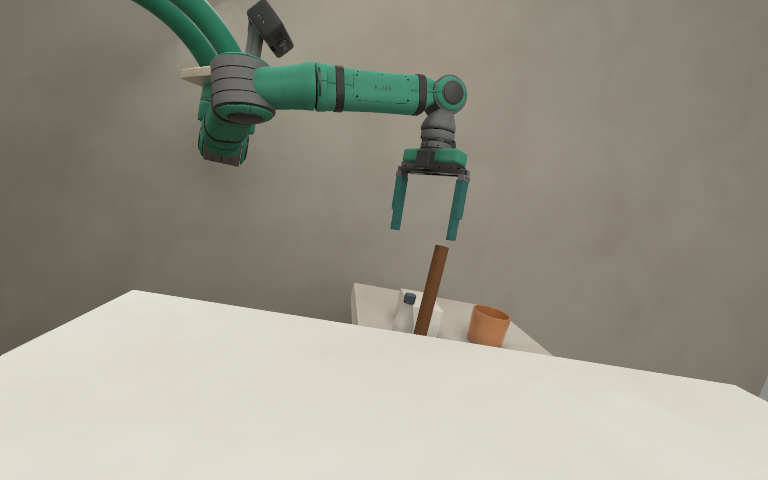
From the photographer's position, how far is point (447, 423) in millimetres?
181

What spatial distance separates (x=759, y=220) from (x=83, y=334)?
2640 millimetres

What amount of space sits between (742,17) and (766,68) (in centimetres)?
28.1

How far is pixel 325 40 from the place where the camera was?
130.0 centimetres

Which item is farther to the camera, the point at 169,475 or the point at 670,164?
the point at 670,164

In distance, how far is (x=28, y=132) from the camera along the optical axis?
4.040ft

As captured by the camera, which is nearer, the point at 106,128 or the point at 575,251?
the point at 106,128

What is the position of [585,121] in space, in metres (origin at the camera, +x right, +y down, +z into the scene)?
(0.936, -0.551, 1.489)

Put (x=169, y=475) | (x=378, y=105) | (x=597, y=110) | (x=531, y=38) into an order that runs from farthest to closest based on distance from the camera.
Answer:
(x=597, y=110)
(x=531, y=38)
(x=378, y=105)
(x=169, y=475)

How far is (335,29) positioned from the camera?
51.10 inches

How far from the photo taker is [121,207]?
131.5cm

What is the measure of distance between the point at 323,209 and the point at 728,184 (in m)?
2.04

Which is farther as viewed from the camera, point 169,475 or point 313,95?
point 313,95

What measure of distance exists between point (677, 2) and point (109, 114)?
2.48 m

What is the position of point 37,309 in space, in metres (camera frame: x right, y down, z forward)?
(-1.453, 0.291, 1.343)

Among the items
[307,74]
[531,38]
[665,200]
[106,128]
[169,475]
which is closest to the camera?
[169,475]

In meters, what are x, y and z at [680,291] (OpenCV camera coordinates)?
(1.584, 0.275, 1.711)

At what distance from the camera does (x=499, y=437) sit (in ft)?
0.59

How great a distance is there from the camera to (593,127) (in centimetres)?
149.8

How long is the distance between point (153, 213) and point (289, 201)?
55.5 cm

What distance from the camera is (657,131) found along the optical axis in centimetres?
154.0

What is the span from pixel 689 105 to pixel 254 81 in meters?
1.99

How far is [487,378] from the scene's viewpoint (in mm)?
241
